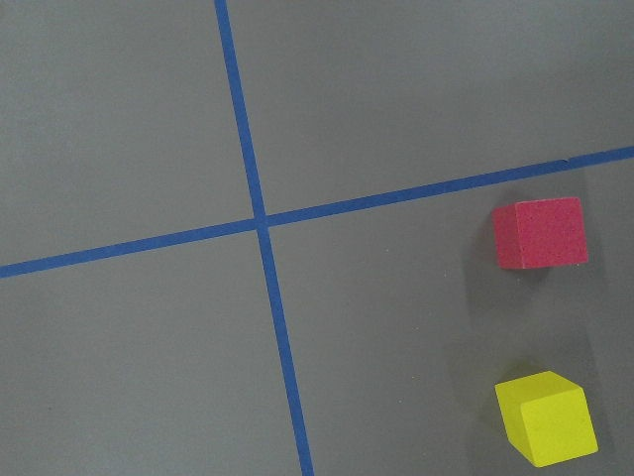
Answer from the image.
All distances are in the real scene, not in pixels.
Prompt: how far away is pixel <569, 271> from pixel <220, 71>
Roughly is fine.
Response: About 0.34 meters apart.

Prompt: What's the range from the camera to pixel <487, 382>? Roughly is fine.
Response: Estimated at 0.39 meters.

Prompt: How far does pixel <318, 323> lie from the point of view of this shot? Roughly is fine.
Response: It's roughly 0.39 meters from the lens.

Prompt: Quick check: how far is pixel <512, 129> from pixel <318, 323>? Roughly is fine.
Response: Roughly 0.23 meters.

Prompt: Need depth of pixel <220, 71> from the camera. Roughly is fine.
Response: Somewhere near 0.39 meters.

